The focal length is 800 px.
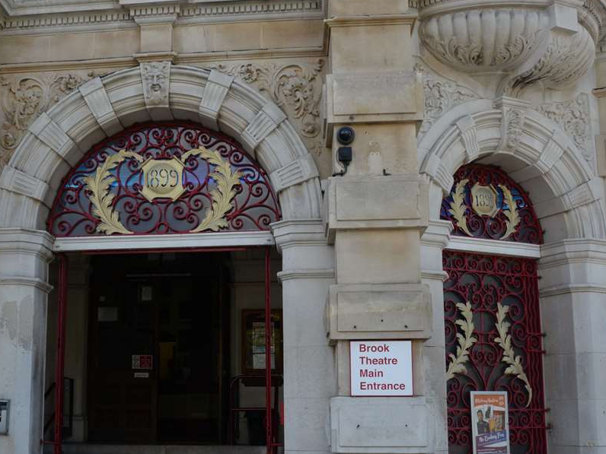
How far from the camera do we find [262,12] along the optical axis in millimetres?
8843

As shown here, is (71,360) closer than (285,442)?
No

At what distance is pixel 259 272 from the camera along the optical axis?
13.4m

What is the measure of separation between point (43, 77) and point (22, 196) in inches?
56.1

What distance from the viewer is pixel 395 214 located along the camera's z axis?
25.1 ft

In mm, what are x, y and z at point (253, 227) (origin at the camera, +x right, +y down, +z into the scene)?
(-538, 10, 8678)

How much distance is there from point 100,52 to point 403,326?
4.48m

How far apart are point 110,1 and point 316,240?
350 cm

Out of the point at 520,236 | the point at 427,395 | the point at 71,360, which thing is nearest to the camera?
the point at 427,395

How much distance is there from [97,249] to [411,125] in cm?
357

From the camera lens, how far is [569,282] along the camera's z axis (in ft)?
30.4

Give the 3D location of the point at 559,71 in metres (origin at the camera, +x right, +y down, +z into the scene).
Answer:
(2.74, -1.68, 9.35)

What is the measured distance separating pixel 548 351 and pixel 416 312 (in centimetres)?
266

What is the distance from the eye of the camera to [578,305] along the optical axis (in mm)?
9224

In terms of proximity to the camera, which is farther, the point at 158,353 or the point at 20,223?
the point at 158,353

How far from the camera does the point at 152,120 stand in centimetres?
901

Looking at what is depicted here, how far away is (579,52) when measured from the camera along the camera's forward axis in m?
9.32

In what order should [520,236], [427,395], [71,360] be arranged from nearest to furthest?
[427,395] → [520,236] → [71,360]

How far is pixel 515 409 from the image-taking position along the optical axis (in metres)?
9.11

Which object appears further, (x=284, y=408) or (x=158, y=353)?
(x=158, y=353)

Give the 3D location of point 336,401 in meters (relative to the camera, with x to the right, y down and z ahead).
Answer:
(0.30, 1.59, 7.30)

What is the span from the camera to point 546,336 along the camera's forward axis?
9.45 m

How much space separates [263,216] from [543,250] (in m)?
3.27
